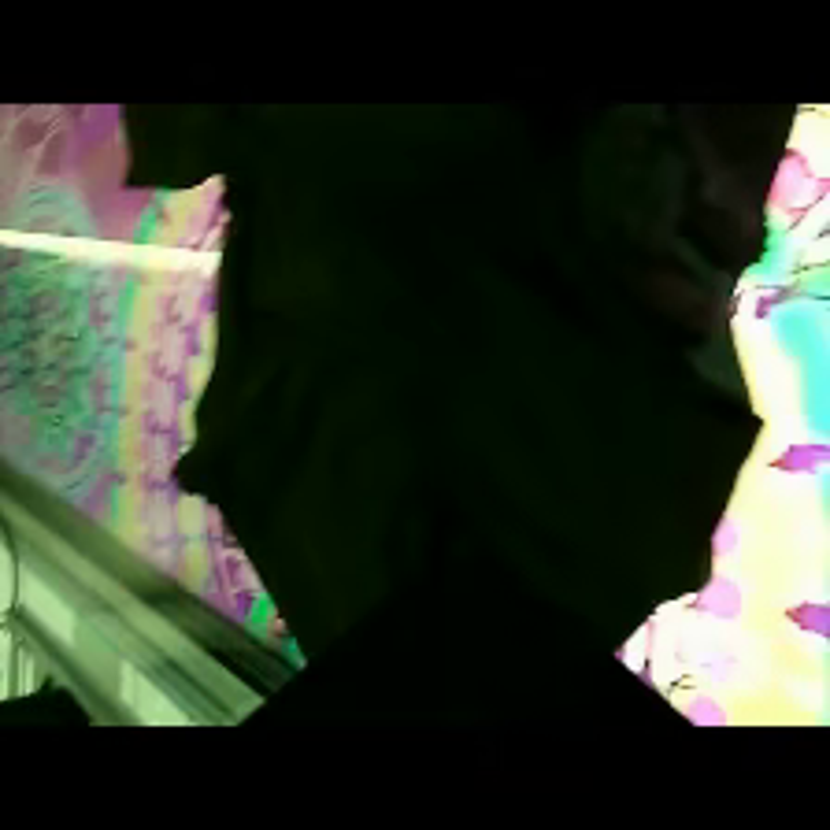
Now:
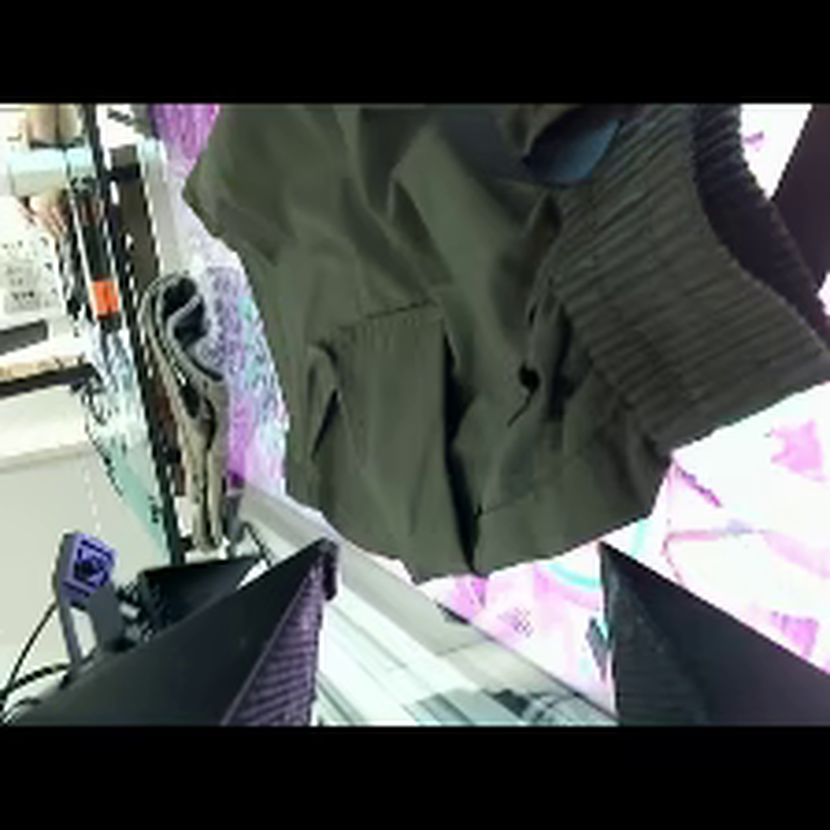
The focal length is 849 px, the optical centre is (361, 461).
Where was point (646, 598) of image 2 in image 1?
on the gripper
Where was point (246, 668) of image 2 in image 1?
on the gripper
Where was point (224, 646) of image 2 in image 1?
on the gripper
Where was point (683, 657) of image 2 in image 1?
on the gripper
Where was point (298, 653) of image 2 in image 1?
on the gripper
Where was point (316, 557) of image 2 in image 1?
on the gripper
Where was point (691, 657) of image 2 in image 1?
on the gripper
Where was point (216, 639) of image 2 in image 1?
on the gripper
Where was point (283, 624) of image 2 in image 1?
on the gripper
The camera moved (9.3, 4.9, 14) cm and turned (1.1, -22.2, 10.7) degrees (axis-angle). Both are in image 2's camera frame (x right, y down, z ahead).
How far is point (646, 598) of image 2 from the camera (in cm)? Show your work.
In image 1: it moves with the camera, so can't triangulate
Depth by eye ~ 13.5 cm
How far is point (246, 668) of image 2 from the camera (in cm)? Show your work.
In image 1: it moves with the camera, so can't triangulate
Depth by eye ~ 11.7 cm
